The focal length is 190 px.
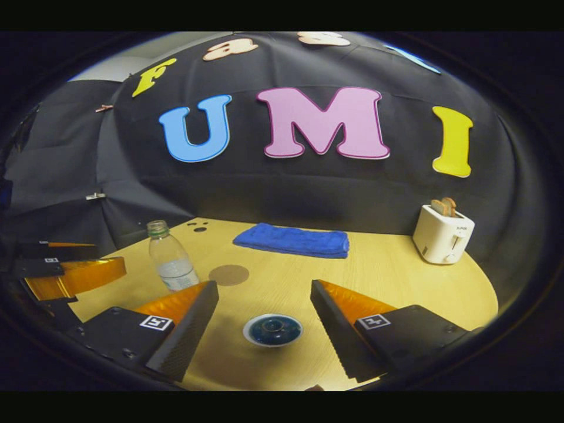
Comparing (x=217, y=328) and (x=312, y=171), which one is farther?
(x=312, y=171)

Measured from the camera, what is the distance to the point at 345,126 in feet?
1.623

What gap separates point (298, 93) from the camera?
48.0cm

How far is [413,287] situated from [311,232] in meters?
0.394

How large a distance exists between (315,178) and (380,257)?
350 mm

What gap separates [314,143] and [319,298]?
20.61 inches

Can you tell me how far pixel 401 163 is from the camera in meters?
0.497

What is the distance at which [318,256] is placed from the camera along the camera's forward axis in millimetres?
530

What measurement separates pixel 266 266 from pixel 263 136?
1.494 feet

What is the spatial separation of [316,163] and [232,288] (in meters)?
0.473

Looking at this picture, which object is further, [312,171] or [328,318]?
[312,171]

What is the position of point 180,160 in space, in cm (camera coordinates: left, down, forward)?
(40.8, -24.3, 66.0)

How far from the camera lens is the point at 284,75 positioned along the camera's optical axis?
0.461 metres

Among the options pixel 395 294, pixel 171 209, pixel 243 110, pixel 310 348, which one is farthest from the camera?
pixel 171 209

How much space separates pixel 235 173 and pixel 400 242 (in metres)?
0.661

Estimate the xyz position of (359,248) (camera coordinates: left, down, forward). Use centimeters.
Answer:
(-25.3, 13.3, 55.9)

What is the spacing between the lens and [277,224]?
28.47 inches

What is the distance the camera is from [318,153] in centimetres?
55.3

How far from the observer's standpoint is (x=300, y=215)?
679 mm

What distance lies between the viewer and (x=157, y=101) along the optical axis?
0.566m

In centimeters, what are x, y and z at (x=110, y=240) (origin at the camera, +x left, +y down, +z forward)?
(88.1, 16.6, 65.7)

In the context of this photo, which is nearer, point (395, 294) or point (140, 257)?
point (395, 294)

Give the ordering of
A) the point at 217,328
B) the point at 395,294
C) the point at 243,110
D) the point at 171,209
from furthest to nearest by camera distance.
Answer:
1. the point at 171,209
2. the point at 243,110
3. the point at 395,294
4. the point at 217,328
